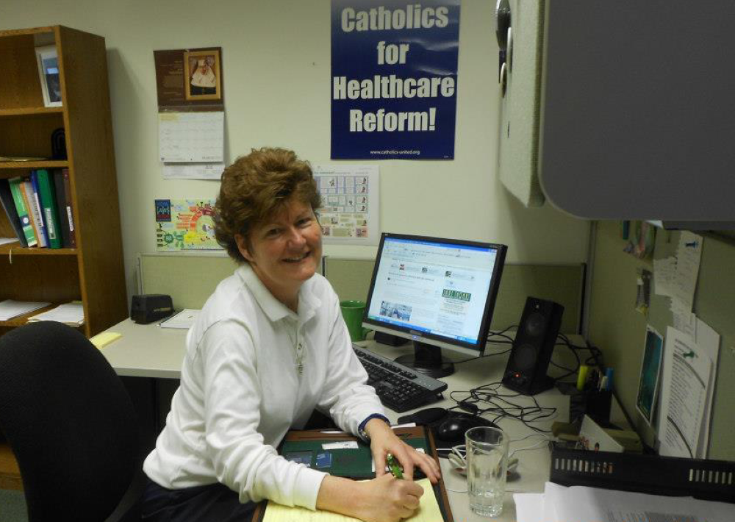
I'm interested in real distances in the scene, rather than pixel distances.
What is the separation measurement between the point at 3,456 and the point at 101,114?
1.52 m

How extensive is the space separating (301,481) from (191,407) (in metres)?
0.36

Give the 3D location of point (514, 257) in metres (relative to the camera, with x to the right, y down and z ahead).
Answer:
(0.58, -0.01, 2.08)

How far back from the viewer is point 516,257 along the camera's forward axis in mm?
2082

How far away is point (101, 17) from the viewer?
2.19 meters

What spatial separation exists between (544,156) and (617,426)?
0.98 meters

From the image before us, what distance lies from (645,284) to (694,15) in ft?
3.30

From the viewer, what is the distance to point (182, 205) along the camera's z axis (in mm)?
2266

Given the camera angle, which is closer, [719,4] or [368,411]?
[719,4]

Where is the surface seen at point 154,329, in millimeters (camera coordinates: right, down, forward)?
(-838, 268, 2100)

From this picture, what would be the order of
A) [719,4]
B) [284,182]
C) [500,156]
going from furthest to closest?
[500,156] → [284,182] → [719,4]

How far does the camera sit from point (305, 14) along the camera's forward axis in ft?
6.77

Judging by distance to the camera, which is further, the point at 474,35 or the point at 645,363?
the point at 474,35

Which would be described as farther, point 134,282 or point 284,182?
point 134,282

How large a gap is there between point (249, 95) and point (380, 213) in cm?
71

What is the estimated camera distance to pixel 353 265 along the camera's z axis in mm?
2145

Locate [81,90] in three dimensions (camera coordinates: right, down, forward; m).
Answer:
(-1.11, -0.66, 2.06)

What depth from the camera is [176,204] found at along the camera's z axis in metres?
2.27

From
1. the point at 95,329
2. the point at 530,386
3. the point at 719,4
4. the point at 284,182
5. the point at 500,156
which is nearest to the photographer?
the point at 719,4

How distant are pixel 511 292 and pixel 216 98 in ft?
4.63

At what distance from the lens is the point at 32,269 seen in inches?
96.0

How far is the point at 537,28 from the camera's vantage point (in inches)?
20.3

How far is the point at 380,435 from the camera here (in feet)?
3.80
